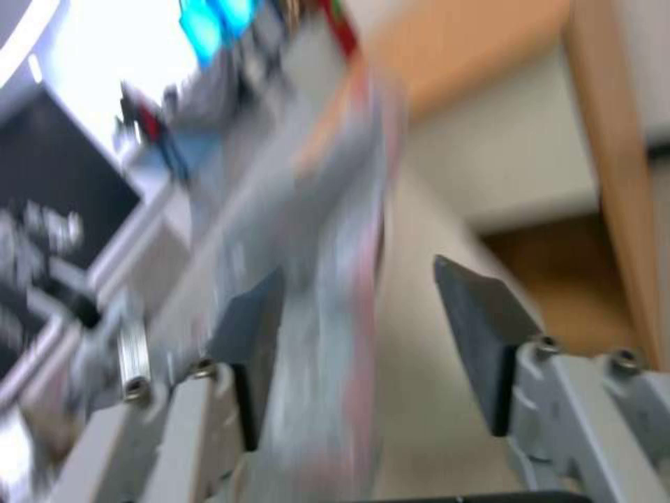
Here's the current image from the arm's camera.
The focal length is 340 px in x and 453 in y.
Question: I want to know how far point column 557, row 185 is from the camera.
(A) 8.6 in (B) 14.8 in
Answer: (B)

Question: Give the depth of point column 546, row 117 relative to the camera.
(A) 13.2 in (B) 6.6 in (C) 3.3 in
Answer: (A)

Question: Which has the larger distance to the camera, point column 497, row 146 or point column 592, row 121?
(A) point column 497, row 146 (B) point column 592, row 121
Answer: (A)

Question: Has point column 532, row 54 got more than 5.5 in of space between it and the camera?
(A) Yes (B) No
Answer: (A)

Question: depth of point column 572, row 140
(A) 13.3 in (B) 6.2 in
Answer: (A)

